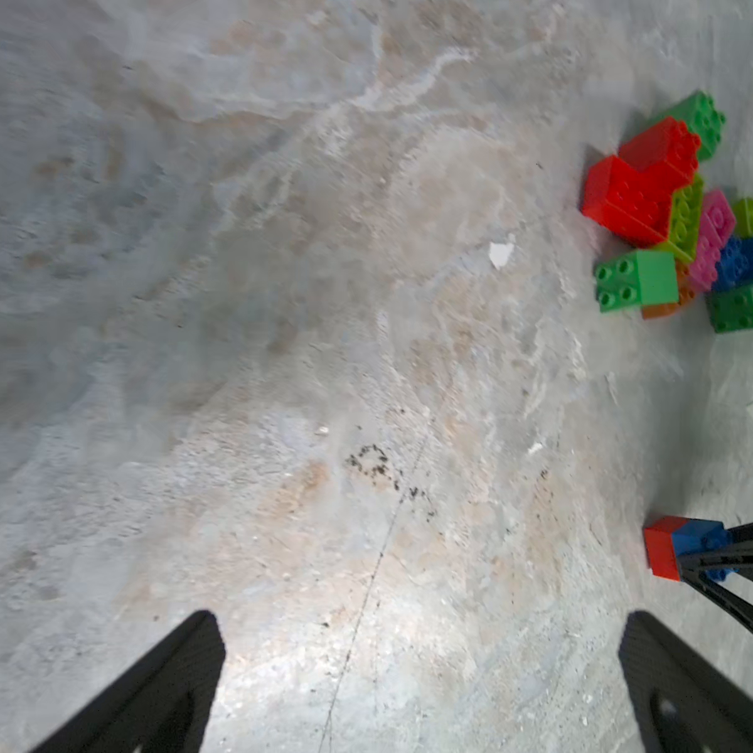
From this photo, how wide is the lime-green brick at 635,280? -> around 3.1 cm
Depth to the lime-green brick at 635,280, please. -> around 27.0 cm
What's the length of the vector from the lime-green brick at 635,280 to the lego at 627,202? -> around 5.1 cm
